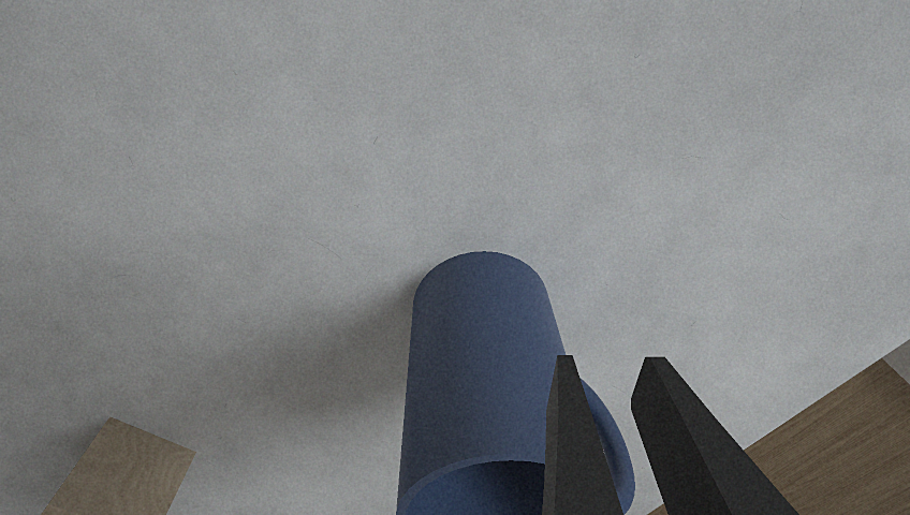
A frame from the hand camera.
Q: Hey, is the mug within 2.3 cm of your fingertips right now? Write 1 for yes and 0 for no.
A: 0
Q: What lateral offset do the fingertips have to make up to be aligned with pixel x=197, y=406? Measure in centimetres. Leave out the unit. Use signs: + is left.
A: 17.1
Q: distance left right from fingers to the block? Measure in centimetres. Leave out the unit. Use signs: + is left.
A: 20.4
